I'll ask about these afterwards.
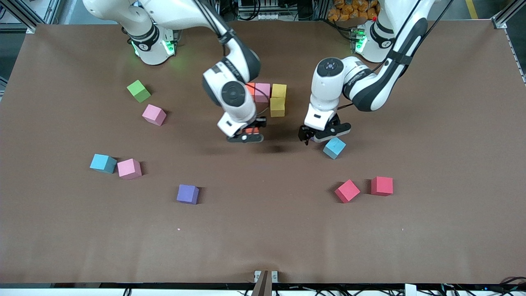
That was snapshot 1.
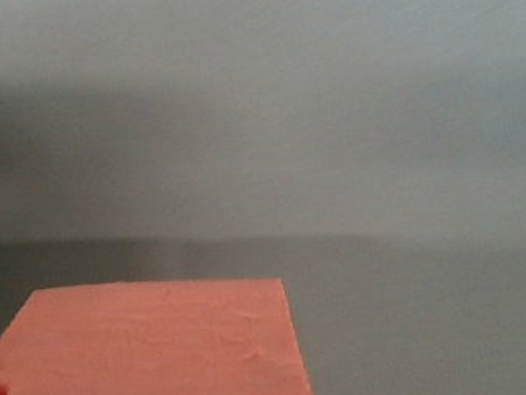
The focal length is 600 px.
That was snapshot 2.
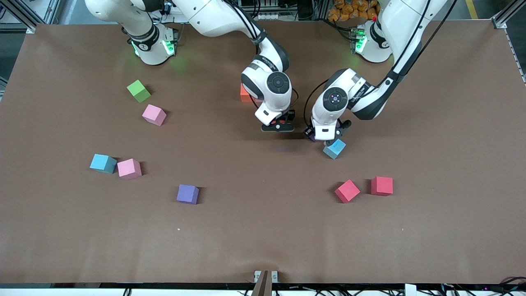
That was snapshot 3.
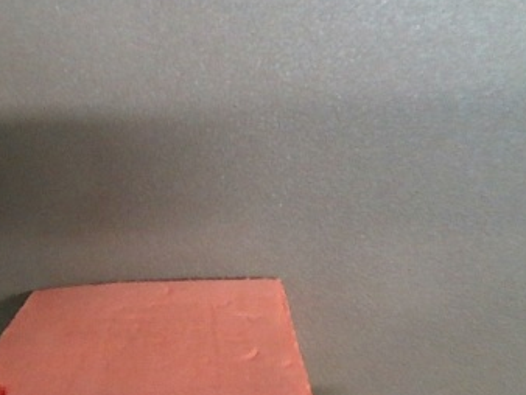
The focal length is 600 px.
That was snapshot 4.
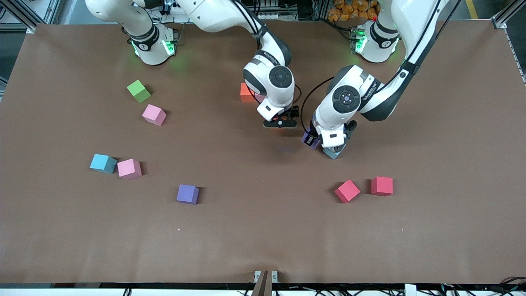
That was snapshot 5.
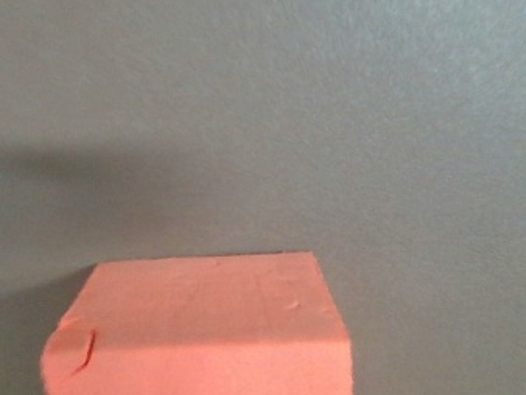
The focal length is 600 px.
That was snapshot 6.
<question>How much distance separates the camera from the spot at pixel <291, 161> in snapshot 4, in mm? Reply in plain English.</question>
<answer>The depth is 148mm.</answer>
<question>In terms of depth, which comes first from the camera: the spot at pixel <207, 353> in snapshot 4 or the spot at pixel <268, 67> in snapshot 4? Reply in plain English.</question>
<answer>The spot at pixel <207, 353> in snapshot 4 is nearer the lens.</answer>
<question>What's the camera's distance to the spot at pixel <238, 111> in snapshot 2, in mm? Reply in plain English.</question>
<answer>I'd estimate 206mm.</answer>
